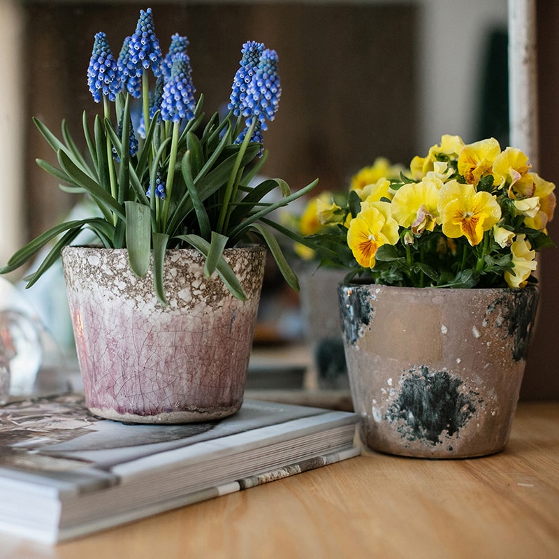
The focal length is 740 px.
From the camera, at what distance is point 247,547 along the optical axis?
1.77 feet

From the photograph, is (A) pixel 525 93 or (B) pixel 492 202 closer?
(B) pixel 492 202

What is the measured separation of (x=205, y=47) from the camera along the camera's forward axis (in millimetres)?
1065

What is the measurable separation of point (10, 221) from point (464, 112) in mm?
686

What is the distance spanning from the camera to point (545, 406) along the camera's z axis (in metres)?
1.03

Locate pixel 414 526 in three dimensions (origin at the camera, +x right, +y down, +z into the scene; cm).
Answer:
(11, 19, 58)

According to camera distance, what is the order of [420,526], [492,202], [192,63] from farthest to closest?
[192,63]
[492,202]
[420,526]

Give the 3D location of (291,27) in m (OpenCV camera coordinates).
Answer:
(0.02, -0.36, 1.06)

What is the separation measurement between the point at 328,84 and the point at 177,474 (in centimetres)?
65

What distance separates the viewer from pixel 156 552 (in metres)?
0.53

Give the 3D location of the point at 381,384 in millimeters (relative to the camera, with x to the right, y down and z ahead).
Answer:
(105, 108, 764)

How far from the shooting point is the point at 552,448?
811mm

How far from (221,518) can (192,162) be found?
338mm

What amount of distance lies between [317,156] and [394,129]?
4.6 inches

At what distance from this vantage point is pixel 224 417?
76 cm

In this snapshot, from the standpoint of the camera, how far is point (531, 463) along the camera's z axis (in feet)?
2.47

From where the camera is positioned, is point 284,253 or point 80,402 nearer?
point 80,402

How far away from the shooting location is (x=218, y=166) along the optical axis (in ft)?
2.37

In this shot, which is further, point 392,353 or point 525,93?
point 525,93

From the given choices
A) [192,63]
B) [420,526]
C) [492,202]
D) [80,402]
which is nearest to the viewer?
[420,526]

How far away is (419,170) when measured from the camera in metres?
0.85

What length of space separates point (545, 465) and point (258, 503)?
1.01 ft

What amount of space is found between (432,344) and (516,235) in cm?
14
